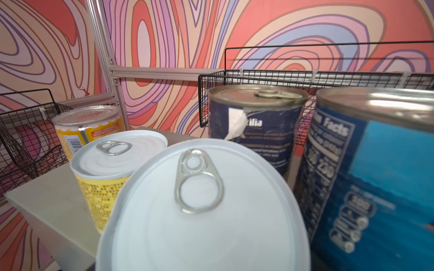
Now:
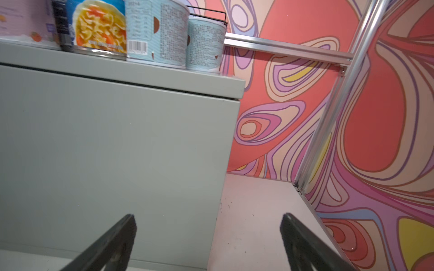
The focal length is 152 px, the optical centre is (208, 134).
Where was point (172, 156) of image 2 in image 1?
out of view
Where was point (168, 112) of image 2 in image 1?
out of view
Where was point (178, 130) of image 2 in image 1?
out of view
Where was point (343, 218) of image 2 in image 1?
out of view
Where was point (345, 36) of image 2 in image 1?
out of view
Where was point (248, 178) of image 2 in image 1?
out of view
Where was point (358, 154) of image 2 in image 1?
out of view
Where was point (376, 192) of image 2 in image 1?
out of view
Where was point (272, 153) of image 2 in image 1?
out of view
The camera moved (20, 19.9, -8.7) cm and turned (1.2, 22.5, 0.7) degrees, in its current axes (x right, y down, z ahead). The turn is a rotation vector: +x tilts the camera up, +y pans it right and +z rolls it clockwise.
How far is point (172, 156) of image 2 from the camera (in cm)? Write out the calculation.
In image 1: out of view, so can't triangulate
Estimated depth: about 20.6 cm
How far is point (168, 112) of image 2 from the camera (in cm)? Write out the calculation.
In image 1: out of view, so can't triangulate
Estimated depth: about 18.4 cm
